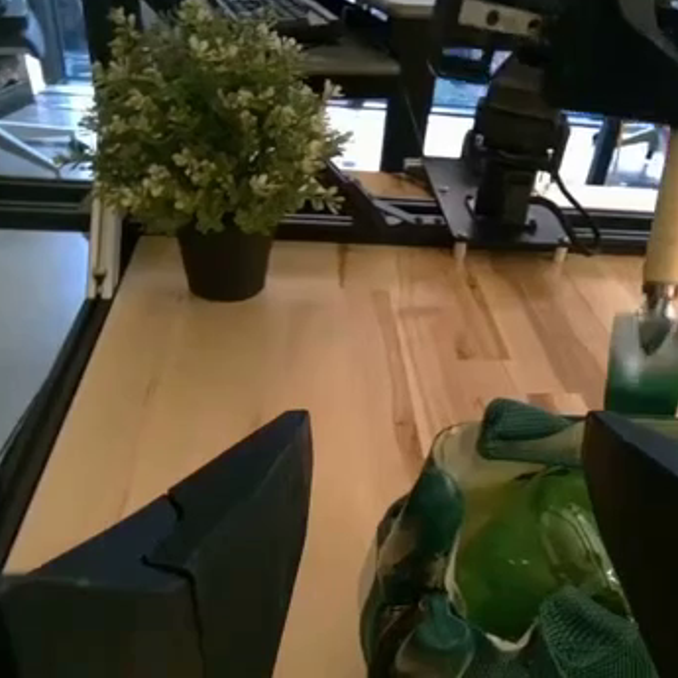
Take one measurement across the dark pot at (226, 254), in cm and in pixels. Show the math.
Actual size ~ 6.6 cm
Edge pixels: (183, 262), (268, 262)
Size in pixels = 268 - 183 = 85 px
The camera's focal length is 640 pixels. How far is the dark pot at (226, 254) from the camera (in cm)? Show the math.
Depth = focal length * actual size / size in pixels = 640 * 6.6 / 85 = 49.7 cm
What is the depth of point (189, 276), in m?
0.52
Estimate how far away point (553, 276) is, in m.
0.62
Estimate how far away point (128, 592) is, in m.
0.05
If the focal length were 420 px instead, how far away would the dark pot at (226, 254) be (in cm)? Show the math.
Depth = focal length * actual size / size in pixels = 420 * 6.6 / 85 = 32.6 cm
